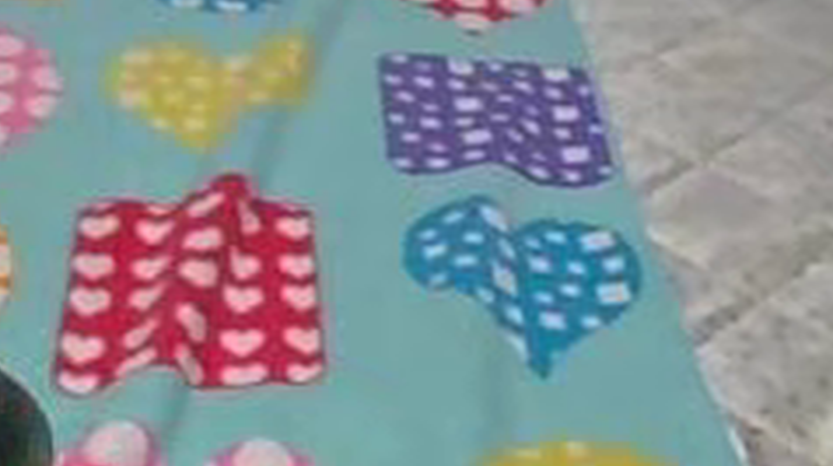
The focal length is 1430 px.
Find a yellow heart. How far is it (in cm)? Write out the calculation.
Location: (187, 92)
Edge pixels: (118, 101), (310, 85)
Apparent size = sqrt((310 - 118)^2 + (101 - 85)^2) = 193 px
True size: about 10.9 cm
Depth = focal length * true size / apparent size = 1430 * 10.9 / 193 = 80.8 cm
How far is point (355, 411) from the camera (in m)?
0.610
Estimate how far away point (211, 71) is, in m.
0.807
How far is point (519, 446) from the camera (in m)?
0.608
